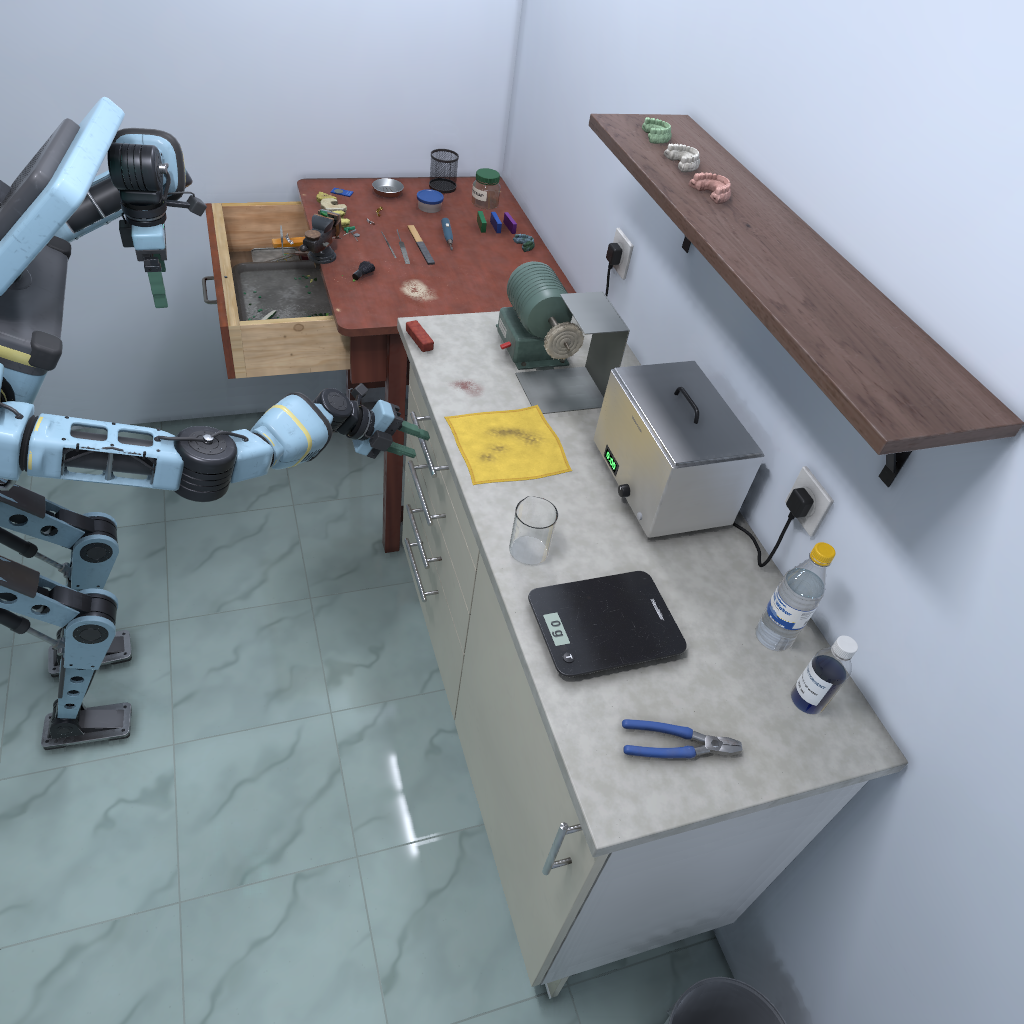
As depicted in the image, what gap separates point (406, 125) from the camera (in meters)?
2.352

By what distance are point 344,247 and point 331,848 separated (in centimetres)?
148.7

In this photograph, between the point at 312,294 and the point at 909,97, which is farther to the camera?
the point at 312,294

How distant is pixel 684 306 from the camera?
1.631 m

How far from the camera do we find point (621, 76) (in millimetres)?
1749

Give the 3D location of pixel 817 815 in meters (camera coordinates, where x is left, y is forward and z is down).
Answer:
(-0.497, 1.328, 0.494)

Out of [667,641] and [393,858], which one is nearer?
[667,641]

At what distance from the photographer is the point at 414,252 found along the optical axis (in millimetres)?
2151

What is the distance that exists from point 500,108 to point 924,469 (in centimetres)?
181.6

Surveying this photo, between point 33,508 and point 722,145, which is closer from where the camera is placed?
point 722,145

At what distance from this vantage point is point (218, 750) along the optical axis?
2023 mm

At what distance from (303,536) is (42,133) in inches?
49.83

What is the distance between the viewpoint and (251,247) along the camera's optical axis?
236.0 centimetres

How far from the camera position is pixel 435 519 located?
6.175ft

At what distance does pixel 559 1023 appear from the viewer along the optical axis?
1.704m

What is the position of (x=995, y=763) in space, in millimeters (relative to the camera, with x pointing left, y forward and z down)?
(-627, 1058, 326)

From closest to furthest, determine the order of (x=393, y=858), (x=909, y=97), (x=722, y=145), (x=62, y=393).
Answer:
(x=909, y=97) < (x=722, y=145) < (x=393, y=858) < (x=62, y=393)

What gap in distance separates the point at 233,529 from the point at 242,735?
713 millimetres

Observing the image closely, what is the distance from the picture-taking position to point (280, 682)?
2176 millimetres

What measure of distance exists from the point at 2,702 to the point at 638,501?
1.683 metres

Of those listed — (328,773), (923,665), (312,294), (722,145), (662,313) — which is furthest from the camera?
(312,294)

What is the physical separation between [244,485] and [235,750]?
944 millimetres

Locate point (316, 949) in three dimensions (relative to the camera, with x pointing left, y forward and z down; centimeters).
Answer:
(41.8, 174.3, 93.5)
